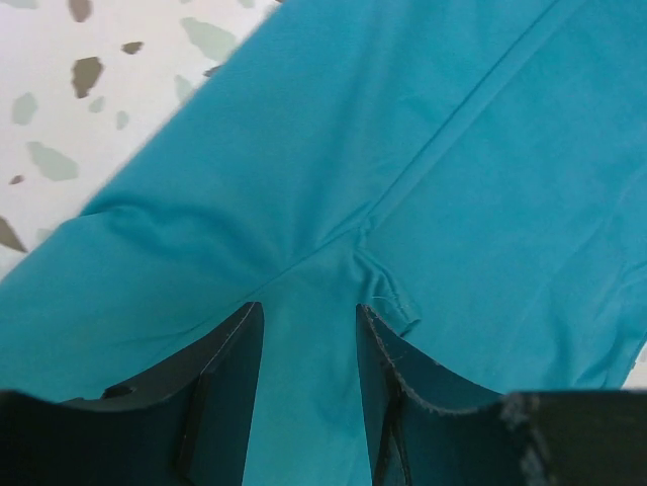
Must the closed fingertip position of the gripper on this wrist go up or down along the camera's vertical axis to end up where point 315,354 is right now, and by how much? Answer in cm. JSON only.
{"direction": "down", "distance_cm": 3.5}

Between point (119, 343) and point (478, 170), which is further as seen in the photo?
point (478, 170)

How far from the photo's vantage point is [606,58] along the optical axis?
0.247m

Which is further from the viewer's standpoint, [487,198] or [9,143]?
[487,198]

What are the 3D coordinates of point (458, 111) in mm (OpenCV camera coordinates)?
(73, -76, 223)

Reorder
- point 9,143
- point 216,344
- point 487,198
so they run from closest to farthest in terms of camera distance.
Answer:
point 216,344 → point 9,143 → point 487,198

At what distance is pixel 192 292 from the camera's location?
18.8 cm

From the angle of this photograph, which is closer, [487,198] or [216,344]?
[216,344]

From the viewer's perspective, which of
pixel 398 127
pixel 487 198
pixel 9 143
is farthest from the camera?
pixel 487 198

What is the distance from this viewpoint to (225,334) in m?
0.107

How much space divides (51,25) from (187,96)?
6.1cm

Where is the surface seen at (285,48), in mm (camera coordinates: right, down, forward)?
(-22, -98, 194)

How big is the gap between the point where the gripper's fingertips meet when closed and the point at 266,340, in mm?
67

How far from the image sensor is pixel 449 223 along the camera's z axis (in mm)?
230

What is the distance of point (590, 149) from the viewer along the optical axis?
251 millimetres

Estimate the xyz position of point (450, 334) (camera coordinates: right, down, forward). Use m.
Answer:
(0.073, 0.053, 0.237)

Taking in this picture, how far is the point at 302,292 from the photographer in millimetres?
208

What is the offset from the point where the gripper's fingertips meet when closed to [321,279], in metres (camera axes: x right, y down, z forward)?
(0.004, -0.007, 0.062)

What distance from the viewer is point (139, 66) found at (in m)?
0.179

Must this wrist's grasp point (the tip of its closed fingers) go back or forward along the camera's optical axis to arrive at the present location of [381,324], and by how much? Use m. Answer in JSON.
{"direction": "back", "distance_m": 0.030}

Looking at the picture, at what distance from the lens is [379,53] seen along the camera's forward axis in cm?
20.7

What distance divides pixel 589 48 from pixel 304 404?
0.904 ft

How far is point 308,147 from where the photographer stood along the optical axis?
0.202m

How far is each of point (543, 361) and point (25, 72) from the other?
1.057ft

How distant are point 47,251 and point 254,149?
0.101 metres

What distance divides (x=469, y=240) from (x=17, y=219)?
230 mm

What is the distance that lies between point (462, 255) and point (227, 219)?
13.7cm
